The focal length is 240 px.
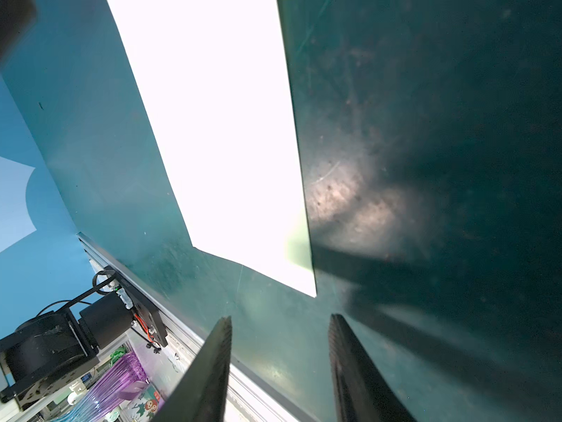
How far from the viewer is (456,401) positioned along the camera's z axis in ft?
0.295

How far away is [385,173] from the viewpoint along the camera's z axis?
0.233 feet

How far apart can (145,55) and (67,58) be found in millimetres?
133

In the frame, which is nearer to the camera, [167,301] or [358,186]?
[358,186]

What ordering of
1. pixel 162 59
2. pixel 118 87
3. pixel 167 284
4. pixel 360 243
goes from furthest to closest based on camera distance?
pixel 167 284, pixel 118 87, pixel 162 59, pixel 360 243

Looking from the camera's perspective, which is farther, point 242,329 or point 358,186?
point 242,329

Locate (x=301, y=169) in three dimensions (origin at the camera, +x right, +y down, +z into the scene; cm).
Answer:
(0.8, -1.5, 8.8)

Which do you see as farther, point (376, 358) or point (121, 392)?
point (121, 392)

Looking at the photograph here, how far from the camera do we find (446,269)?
0.237ft

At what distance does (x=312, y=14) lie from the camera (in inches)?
2.53

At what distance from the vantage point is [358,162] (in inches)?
2.92

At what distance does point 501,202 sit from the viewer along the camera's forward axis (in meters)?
0.058

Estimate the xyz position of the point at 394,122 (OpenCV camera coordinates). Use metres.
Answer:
(0.031, -0.023, 0.064)

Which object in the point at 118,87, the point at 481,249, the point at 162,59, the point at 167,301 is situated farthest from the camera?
the point at 167,301

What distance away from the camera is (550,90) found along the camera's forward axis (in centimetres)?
4.6

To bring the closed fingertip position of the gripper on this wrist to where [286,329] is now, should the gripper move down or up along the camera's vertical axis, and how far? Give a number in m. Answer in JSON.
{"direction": "down", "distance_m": 0.019}

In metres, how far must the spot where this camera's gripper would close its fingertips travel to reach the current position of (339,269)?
0.036

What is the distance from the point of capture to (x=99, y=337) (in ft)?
1.102

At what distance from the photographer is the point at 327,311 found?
11.3 cm

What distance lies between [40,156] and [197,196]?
581mm

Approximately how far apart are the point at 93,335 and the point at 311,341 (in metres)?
0.355

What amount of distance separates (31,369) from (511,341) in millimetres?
437

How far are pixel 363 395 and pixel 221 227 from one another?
100 mm

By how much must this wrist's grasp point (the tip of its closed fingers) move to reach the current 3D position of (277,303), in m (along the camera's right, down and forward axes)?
(0.002, 0.004, 0.039)

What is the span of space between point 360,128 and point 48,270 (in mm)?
739

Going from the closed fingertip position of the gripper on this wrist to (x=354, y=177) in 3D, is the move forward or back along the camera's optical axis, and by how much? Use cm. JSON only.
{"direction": "back", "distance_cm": 2.0}

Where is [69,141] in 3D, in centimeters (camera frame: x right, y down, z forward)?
(-26.7, -8.2, 28.5)
